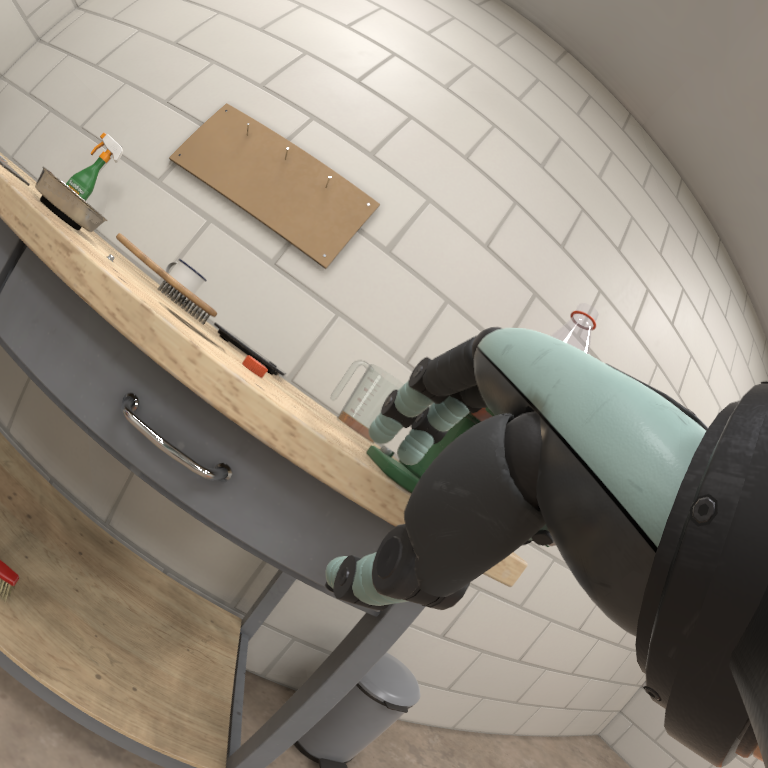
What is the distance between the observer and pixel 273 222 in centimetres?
92.5

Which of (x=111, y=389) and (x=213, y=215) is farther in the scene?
(x=213, y=215)

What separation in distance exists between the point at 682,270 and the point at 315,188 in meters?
1.659

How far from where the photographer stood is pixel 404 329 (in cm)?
103.7

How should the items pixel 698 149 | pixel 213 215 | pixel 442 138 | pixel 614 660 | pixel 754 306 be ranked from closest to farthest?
pixel 213 215, pixel 442 138, pixel 698 149, pixel 614 660, pixel 754 306

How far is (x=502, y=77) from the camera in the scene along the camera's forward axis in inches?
43.23

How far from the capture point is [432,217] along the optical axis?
3.431ft

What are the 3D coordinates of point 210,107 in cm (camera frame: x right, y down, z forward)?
(-53.7, -85.5, 86.7)

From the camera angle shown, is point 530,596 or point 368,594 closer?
point 368,594

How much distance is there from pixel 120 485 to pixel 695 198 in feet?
9.304

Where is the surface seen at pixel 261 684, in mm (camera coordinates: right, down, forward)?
(-403, 989, 927)

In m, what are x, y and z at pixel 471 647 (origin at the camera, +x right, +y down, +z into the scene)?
(0.324, 0.976, 1.143)

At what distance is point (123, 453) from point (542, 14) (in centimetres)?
221.9

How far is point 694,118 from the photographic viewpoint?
1034 mm

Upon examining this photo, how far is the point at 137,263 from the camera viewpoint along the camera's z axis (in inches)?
33.61

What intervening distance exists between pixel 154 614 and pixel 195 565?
24.6 centimetres

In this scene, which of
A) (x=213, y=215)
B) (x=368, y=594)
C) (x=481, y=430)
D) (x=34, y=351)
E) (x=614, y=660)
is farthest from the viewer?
(x=614, y=660)

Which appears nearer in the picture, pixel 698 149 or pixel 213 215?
pixel 213 215

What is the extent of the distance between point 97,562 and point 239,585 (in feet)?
1.384

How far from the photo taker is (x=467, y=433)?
0.275 feet

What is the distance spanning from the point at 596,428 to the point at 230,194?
1087 millimetres

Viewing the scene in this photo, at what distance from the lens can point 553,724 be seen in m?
1.318

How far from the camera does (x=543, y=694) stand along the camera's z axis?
4.151 feet
